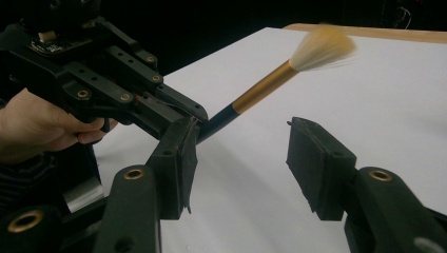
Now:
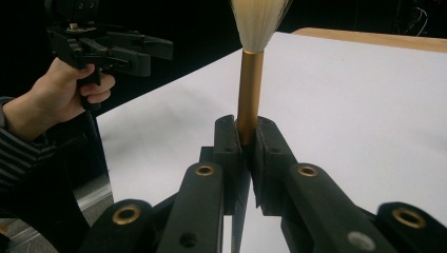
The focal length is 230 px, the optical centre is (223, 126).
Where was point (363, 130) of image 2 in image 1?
[356, 116]
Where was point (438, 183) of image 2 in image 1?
[430, 164]
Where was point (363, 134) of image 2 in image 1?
[356, 120]
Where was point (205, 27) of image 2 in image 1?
[195, 26]
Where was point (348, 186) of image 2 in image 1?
hidden
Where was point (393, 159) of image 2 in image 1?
[387, 143]
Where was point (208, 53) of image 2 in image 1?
[198, 51]
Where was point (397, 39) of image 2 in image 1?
[385, 32]
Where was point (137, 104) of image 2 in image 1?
hidden
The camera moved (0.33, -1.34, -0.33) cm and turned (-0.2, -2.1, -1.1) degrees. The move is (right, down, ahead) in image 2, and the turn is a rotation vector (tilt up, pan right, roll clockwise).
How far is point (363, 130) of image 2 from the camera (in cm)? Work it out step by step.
Same point in image 1: (356, 116)
Lens distortion: small
With the camera's turn undone = (356, 116) rotated by (0.2, 2.1, 1.1) degrees = (368, 118)
Shift in y = 118 - 130 = -12 px
Pixels from centre = 118 - 126 = -8 px
Depth = (focal length * move down - pixels from centre * move ahead) / shift = (230 * (-1.34) - (-8) * (-0.33)) / (-12) = (-308.2 - 2.64) / (-12) = -310.84 / (-12) = 25.9 cm
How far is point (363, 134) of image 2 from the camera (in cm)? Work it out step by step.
Same point in image 1: (356, 120)
Lens distortion: small
With the camera's turn undone = (356, 120) rotated by (0.2, 2.1, 1.1) degrees = (368, 122)
Shift in y = 122 - 134 = -12 px
Pixels from centre = 122 - 126 = -4 px
Depth = (focal length * move down - pixels from centre * move ahead) / shift = (230 * (-1.34) - (-4) * (-0.33)) / (-12) = (-308.2 - 1.32) / (-12) = -309.52 / (-12) = 25.8 cm
